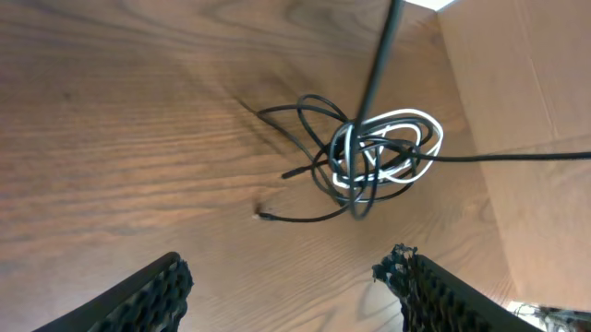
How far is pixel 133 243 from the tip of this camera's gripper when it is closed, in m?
0.248

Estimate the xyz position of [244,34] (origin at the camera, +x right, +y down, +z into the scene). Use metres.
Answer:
(-0.074, -0.181, 0.410)

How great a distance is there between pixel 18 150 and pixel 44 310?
132mm

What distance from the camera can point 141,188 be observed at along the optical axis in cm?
29.7

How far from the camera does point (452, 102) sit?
2.524 ft

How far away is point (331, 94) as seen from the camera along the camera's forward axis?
1.625ft

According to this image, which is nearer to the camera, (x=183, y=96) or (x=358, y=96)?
(x=183, y=96)

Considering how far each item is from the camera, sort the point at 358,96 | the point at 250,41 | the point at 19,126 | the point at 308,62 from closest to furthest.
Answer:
1. the point at 19,126
2. the point at 250,41
3. the point at 308,62
4. the point at 358,96

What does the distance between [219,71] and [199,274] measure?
24.1 centimetres

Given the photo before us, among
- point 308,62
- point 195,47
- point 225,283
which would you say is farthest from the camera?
point 308,62

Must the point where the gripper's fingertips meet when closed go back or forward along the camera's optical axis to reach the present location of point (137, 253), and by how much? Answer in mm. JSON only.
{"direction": "forward", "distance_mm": 189}

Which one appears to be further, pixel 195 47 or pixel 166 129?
pixel 195 47

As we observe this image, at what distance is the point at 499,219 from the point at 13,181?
95.4 centimetres

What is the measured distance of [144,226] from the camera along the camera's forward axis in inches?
11.51

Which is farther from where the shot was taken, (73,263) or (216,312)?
(216,312)

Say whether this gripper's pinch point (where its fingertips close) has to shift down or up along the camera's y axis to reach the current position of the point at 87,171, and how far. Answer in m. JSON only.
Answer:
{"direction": "up", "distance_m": 0.029}

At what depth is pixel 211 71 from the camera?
14.55 inches

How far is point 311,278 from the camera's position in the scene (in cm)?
40.3

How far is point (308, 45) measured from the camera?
486mm

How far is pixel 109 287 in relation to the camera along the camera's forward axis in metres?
0.266

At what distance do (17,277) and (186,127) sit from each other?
0.192 m

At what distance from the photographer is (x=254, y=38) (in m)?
0.420

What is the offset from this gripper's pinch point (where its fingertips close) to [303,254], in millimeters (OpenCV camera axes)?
(8, 85, 307)

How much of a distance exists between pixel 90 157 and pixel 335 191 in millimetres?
315

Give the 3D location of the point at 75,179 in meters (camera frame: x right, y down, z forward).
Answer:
(-0.199, 0.012, 0.265)

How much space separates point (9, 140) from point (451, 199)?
72.9cm

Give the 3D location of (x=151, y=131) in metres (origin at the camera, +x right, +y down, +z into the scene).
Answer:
(-0.153, -0.037, 0.313)
